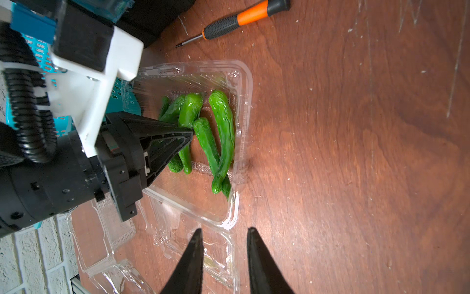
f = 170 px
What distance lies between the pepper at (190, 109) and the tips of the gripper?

About 5.7 in from the pepper at (190, 109).

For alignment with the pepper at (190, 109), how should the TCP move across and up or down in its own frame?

It's 1.9 in to the left and 1.4 in up.

